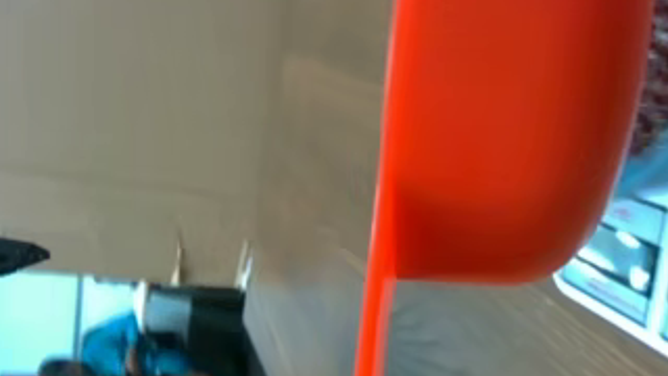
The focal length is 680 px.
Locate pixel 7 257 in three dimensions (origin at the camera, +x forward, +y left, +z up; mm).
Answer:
(364, 171, -38)

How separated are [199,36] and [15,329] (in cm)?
350.6

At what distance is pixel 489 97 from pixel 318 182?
2.347 feet

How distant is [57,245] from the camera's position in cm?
100.0

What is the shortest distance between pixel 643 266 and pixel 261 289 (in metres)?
0.765

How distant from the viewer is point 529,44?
0.297 feet

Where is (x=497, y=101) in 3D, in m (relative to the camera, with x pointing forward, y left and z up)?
(0.091, -0.022, 0.011)

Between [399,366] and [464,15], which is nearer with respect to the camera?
[464,15]

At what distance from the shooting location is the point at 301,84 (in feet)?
3.013

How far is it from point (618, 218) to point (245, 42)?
0.777 meters

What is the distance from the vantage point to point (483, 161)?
0.092 metres

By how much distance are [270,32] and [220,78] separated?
0.323 feet

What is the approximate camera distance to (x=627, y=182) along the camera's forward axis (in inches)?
7.73

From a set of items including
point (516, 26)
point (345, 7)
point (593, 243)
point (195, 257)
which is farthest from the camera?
point (195, 257)

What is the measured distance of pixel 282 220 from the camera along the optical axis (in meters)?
0.929

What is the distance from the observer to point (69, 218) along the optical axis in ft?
3.271

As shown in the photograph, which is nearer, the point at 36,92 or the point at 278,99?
the point at 36,92

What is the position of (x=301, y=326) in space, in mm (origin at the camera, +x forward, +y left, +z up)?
(801, 38, -166)

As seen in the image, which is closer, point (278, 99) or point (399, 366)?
point (399, 366)

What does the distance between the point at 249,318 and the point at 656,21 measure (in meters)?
0.885

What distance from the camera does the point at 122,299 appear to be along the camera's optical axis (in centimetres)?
424.5

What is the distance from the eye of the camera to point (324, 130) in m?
0.800

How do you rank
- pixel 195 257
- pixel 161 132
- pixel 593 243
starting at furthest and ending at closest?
pixel 195 257, pixel 161 132, pixel 593 243
